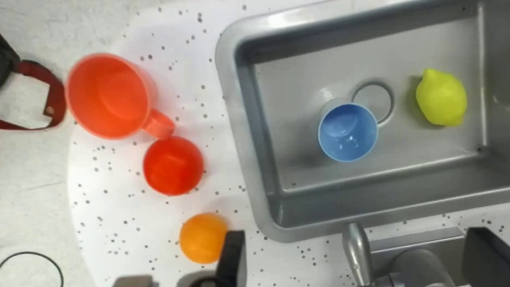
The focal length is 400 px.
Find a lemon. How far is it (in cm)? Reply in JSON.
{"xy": [442, 98], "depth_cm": 34.9}
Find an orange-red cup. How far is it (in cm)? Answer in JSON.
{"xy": [110, 95], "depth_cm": 31.1}
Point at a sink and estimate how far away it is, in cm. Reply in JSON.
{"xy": [294, 93], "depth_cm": 37.3}
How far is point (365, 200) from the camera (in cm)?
36.8
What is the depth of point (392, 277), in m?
0.321
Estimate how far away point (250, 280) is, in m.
0.372
